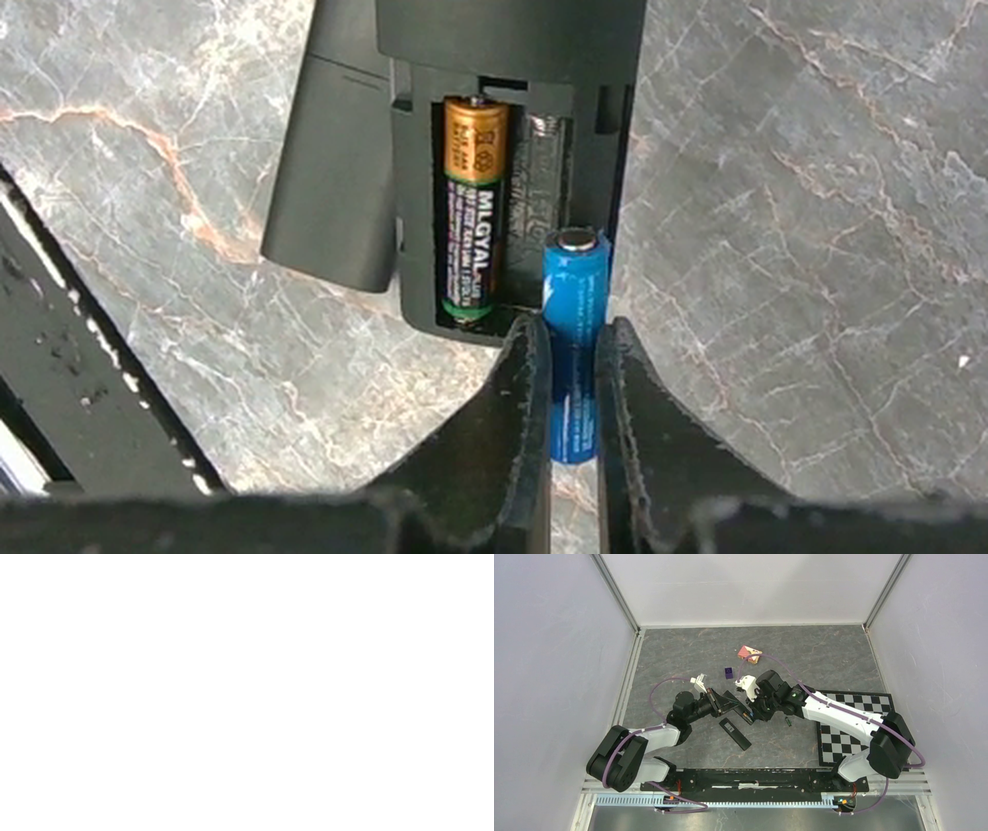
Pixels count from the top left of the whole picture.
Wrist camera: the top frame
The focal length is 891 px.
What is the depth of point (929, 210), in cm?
25.0
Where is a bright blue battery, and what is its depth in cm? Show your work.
Pixel: (573, 304)
Edges: (566, 465), (578, 229)
Span in the image = sqrt((578 - 566)^2 + (465 - 229)^2) = 236 px
Actual span ≈ 3.6 cm
Depth = focal length * actual span / span in the image = 891 * 3.6 / 236 = 13.6 cm
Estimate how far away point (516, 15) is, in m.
0.120
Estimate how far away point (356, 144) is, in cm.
24.8
